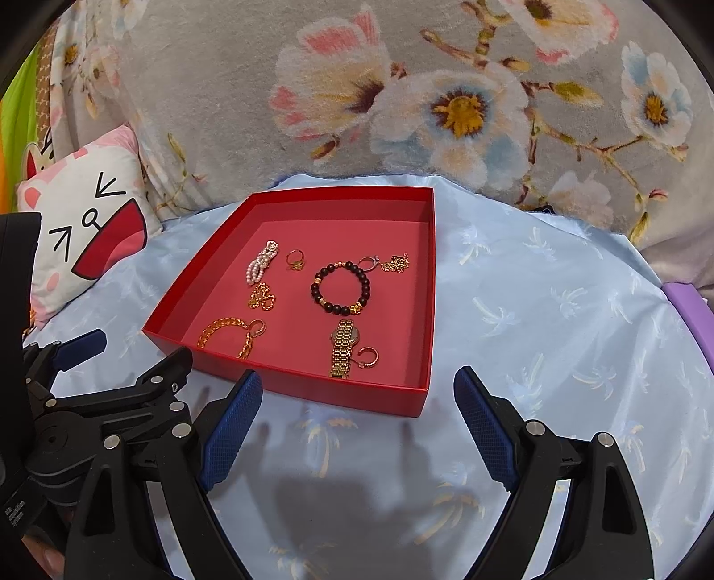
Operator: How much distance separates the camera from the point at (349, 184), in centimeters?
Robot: That's 37.2 cm.
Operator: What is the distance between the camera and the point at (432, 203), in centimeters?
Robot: Around 27.1 cm.
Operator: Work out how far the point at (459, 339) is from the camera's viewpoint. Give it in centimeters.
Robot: The camera is 22.2 cm from the point at (459, 339).
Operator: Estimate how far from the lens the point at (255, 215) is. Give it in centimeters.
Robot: It's about 35.6 cm away.
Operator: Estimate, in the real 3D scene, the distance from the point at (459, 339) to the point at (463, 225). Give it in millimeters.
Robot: About 148 mm.
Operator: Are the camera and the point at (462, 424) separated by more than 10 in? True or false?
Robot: False.
